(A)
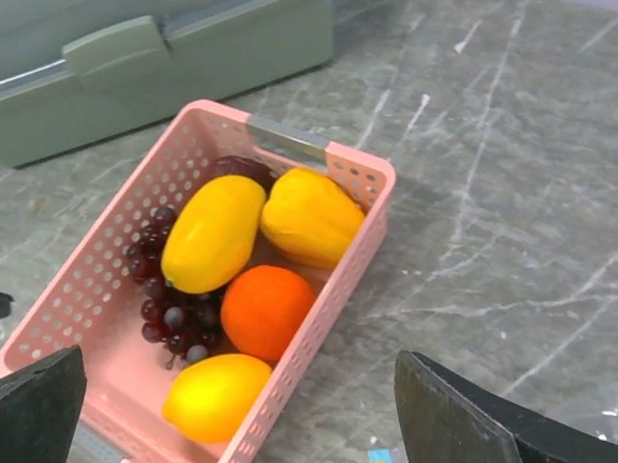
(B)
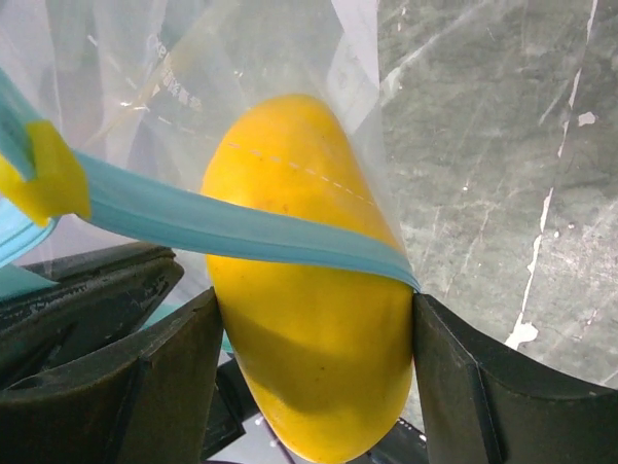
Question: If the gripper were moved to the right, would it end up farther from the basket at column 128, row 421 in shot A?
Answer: yes

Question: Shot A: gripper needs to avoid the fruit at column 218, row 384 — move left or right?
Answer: right

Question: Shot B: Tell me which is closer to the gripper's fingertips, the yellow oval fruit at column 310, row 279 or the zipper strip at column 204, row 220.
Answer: the yellow oval fruit

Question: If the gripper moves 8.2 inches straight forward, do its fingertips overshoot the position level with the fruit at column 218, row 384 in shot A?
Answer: yes

